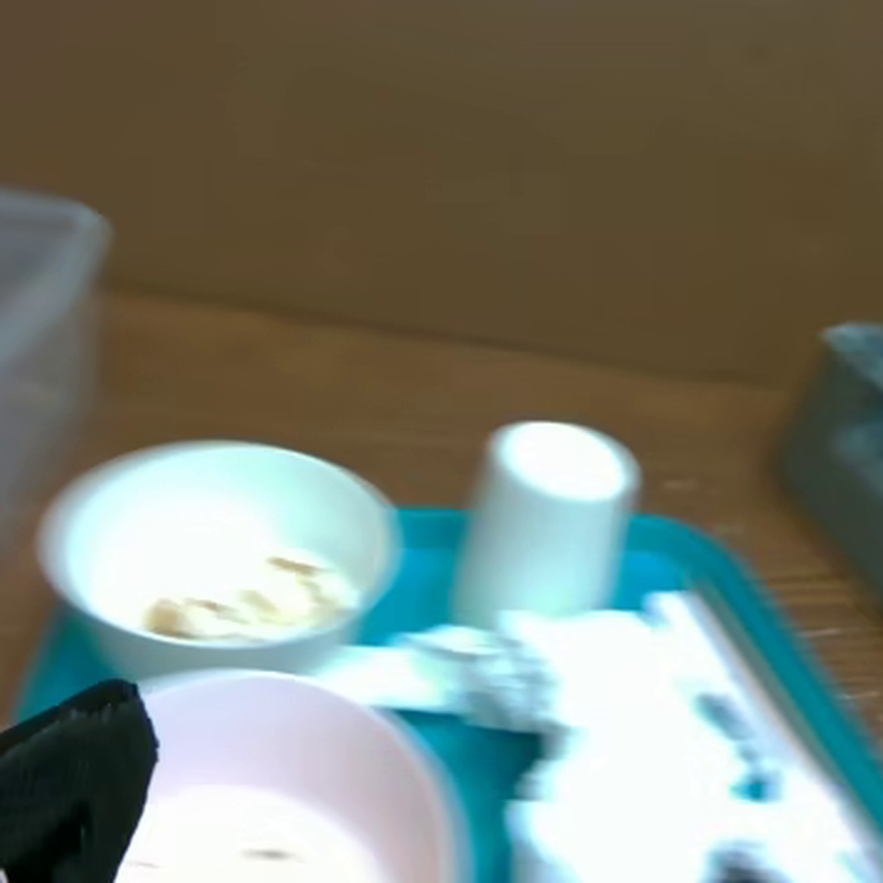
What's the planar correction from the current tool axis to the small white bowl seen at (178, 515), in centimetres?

left by 14.8 centimetres and down by 10.1 centimetres

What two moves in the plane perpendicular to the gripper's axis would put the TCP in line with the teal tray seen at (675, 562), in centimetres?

right by 7.4 centimetres and down by 16.7 centimetres

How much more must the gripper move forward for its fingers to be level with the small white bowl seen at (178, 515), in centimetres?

21.3 centimetres

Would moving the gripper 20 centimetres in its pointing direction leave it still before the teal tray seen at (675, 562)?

yes

